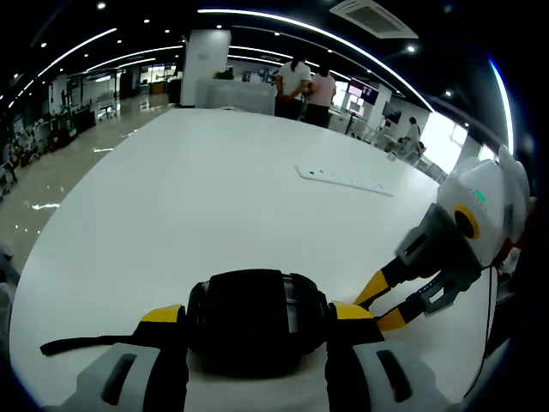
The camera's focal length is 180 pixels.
1. The spot at (157, 270) from the spot at (287, 163), distance (cm)?
I get 32.3cm.
2. Is the spot at (287, 163) at a shallower depth than the spot at (157, 270)? (yes/no)
No
3. Compare the spot at (111, 247) with the spot at (384, 136): which one is closer to the camera?
Closer: the spot at (111, 247)
4. distance camera the spot at (282, 83)
[cm]
The depth is 223.8cm.
5. What's the distance from my viewpoint to the spot at (359, 265) (cm)?
20.9cm, roughly.
6. How much distance separates the camera from the spot at (164, 100) (cm)?
Roughly 392.0cm.
7. Judging from the image, how far is the spot at (359, 265) from the spot at (384, 136) (cm)?
Just about 389.4cm.
